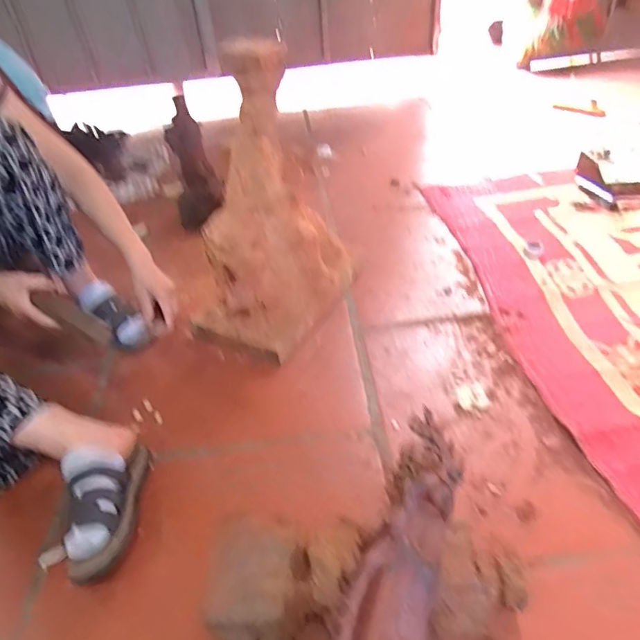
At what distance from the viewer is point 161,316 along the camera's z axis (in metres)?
0.97

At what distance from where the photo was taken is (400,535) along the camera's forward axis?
532 millimetres

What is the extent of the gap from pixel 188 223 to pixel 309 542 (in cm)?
105.3

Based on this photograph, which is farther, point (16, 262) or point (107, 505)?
point (16, 262)

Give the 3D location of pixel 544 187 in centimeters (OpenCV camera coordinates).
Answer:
(63.8, -37.8, 144.3)

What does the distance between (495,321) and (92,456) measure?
0.78 m

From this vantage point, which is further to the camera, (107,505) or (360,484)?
(360,484)

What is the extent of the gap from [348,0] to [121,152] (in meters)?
1.08

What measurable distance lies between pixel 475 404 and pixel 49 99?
172.2 cm

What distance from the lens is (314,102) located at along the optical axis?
7.077 feet

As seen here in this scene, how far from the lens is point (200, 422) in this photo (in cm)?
94.0

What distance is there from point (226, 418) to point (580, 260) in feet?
2.85

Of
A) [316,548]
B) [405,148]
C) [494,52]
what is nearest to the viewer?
[316,548]

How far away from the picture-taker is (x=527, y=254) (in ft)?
3.96

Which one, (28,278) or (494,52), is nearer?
(28,278)

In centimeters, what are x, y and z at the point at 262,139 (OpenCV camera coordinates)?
(-9.7, -30.8, 86.3)

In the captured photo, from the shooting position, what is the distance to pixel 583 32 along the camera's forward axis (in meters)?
2.11

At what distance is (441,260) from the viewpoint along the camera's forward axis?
121.5 cm

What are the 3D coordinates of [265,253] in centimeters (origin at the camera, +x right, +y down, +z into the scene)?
(-10.1, -12.3, 94.3)

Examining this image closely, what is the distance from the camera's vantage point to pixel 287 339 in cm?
102.4

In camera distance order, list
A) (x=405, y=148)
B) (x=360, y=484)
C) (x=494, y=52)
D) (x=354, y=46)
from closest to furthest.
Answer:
(x=360, y=484)
(x=405, y=148)
(x=354, y=46)
(x=494, y=52)

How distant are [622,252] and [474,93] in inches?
47.36

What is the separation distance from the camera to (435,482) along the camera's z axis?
539 millimetres
